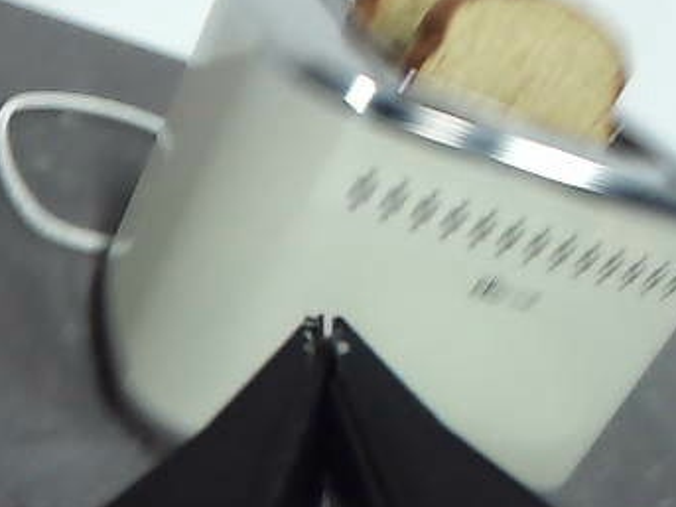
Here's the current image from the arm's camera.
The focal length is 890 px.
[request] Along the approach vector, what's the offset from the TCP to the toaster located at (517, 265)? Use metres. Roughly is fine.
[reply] ~0.20 m
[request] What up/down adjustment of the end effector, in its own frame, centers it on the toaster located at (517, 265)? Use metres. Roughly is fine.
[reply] 0.09 m down
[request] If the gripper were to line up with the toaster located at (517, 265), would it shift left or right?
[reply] right
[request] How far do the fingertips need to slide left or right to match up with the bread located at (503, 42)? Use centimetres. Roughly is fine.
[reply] 8 cm right
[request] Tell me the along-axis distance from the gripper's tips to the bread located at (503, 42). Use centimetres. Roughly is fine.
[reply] ~29 cm
